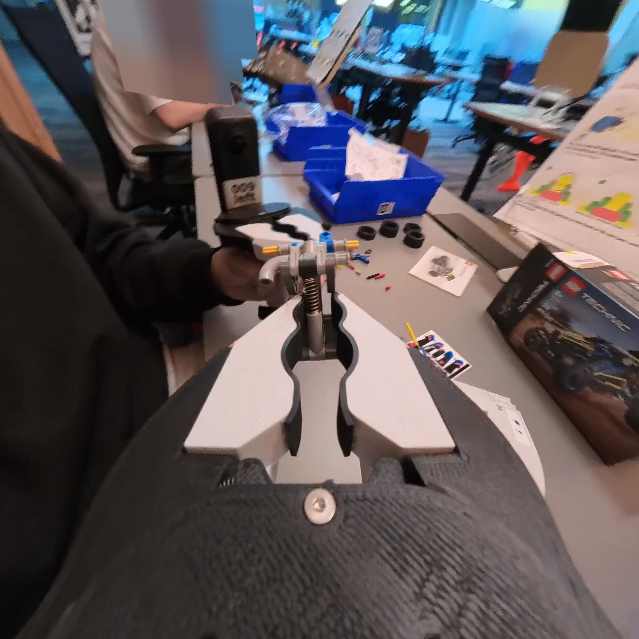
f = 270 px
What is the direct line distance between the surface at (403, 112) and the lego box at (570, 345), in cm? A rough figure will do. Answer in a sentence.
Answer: The distance from the surface at (403, 112) to the lego box at (570, 345) is 395 cm.
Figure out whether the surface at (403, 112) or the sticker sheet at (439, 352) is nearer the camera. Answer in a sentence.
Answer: In the depth comparison of the sticker sheet at (439, 352) and the surface at (403, 112), the closer one is the sticker sheet at (439, 352).
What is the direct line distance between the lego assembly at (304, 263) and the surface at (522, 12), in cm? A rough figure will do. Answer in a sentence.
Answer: The straight-line distance between the lego assembly at (304, 263) and the surface at (522, 12) is 714 cm.
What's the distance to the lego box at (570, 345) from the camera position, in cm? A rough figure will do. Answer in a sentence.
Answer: The camera is separated from the lego box at (570, 345) by 34 cm.
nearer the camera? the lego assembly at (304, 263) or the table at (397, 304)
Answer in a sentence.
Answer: Comparing the lego assembly at (304, 263) with the table at (397, 304), the nearer to the camera is the lego assembly.
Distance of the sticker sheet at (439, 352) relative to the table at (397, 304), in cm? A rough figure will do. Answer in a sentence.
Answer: The real-world distance between the table at (397, 304) and the sticker sheet at (439, 352) is approximately 11 cm.
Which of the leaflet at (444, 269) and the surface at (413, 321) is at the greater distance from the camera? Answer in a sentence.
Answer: Of the leaflet at (444, 269) and the surface at (413, 321), the one sitting further away is the leaflet at (444, 269).
